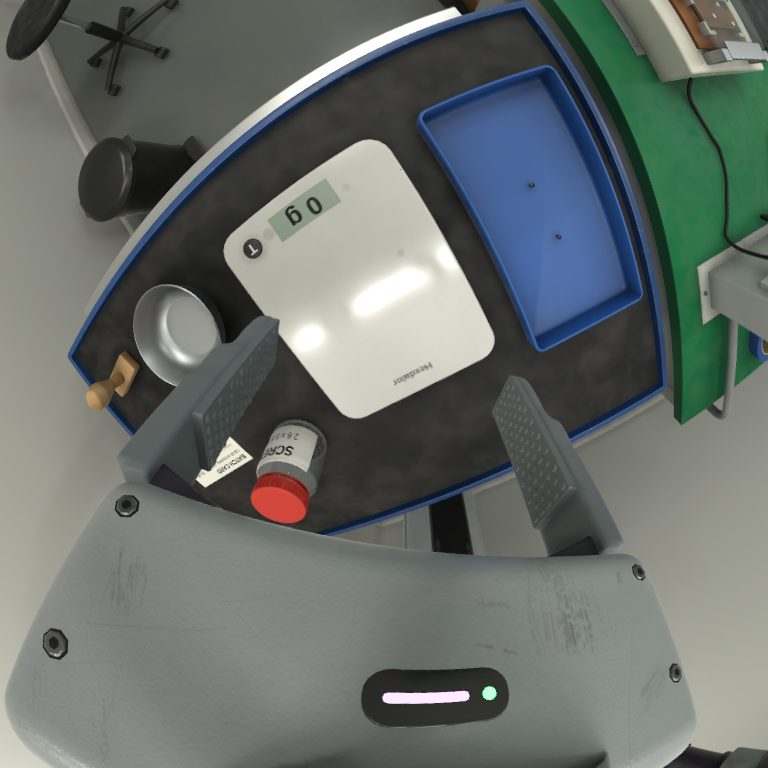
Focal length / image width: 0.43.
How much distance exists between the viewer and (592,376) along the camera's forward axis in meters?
0.325

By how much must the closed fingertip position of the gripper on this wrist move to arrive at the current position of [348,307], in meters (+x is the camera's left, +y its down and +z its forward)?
(0.035, -0.059, 0.134)

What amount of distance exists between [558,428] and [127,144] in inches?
41.79

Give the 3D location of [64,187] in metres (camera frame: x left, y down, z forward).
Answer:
(1.078, -0.663, 0.601)

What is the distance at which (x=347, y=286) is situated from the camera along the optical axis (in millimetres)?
271

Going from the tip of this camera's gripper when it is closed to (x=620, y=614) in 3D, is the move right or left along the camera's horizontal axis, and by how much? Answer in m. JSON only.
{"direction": "right", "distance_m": 0.038}

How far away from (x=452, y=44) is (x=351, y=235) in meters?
0.201

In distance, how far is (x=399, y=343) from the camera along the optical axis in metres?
0.296

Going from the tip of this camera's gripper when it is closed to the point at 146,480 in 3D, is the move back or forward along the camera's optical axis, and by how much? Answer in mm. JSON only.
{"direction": "back", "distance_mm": 90}

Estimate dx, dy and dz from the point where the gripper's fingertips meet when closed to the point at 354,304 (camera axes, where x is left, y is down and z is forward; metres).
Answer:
(0.030, -0.061, 0.133)

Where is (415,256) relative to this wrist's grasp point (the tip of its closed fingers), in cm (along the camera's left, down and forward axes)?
(-2.1, -9.7, 11.0)

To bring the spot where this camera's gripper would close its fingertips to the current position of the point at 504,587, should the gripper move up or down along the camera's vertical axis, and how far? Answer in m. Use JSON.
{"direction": "down", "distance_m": 0.039}

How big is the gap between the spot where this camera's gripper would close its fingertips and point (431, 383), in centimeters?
17.5

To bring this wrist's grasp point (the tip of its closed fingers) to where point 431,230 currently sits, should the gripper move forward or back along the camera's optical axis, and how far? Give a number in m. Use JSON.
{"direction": "forward", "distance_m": 0.099}

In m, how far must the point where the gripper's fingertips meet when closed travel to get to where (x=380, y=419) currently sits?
0.221

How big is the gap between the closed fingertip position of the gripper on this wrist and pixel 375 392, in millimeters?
178

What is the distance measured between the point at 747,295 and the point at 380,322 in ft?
1.510

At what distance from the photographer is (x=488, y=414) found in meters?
0.355

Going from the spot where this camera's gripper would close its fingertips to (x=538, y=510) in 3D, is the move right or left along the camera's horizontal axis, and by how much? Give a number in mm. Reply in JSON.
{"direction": "right", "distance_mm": 48}

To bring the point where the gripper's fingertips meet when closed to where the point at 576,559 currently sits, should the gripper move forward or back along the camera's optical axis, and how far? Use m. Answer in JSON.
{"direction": "back", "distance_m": 0.096}
